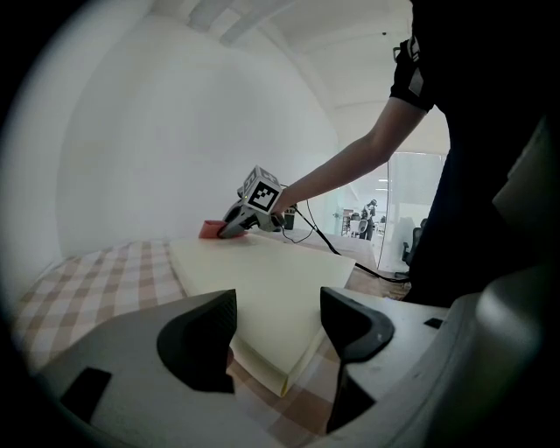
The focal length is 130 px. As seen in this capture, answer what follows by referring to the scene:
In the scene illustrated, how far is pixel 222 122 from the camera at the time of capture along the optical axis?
503mm

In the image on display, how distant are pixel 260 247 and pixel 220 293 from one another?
150 mm

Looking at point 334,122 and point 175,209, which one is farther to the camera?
point 334,122

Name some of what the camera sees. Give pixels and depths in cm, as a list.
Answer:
- cloth (211, 229): 30.9 cm

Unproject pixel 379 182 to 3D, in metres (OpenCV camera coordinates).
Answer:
(2.324, -0.964, 2.606)

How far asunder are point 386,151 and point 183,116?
688 millimetres

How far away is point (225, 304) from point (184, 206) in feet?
1.763

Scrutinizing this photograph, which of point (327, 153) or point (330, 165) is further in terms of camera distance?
point (327, 153)

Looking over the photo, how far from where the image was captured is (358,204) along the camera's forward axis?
2.954m

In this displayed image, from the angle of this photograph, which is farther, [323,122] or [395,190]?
[395,190]

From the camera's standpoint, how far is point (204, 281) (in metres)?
0.119

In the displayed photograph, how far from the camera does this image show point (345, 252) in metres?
0.505

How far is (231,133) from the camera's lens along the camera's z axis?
0.552m

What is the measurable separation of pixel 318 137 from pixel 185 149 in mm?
1326

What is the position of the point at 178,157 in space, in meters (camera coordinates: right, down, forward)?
(-0.390, -0.256, 0.404)

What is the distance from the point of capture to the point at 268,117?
70.4 cm

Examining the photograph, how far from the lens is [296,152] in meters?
0.990

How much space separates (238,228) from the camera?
31.9 cm
